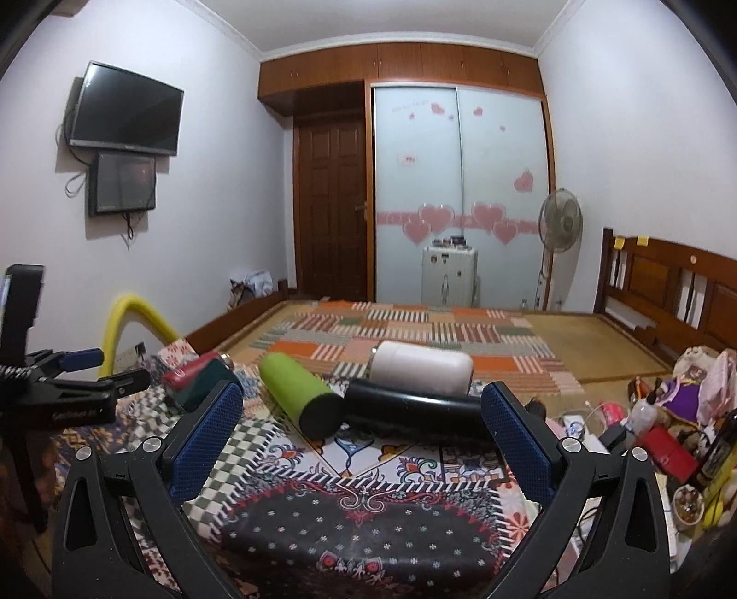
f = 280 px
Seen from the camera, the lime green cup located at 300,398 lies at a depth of 31 centimeters.
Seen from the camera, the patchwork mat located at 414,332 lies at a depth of 113 centimeters.
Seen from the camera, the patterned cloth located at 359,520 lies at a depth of 20 centimeters.
